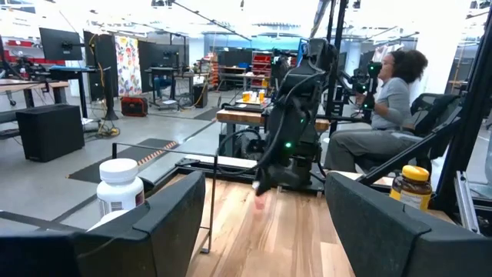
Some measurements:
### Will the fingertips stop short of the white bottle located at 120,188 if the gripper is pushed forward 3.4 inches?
yes

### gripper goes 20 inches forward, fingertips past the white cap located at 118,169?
yes

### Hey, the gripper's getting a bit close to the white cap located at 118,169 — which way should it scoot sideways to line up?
left

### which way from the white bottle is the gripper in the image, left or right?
right

